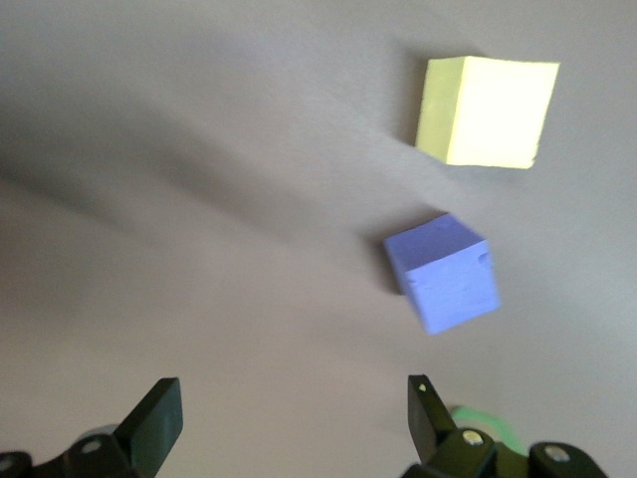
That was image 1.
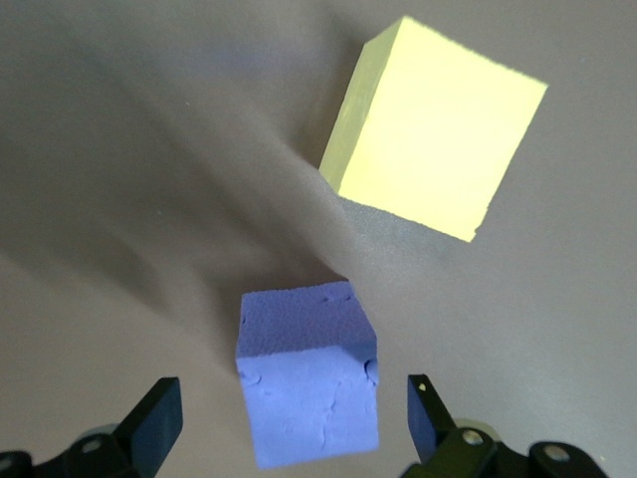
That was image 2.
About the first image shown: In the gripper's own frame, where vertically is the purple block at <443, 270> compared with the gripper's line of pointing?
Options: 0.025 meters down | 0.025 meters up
0.025 meters up
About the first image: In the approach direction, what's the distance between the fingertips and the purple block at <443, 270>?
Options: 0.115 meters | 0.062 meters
0.115 meters
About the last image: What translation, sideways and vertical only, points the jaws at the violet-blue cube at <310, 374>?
0.006 meters to the right, 0.004 meters up
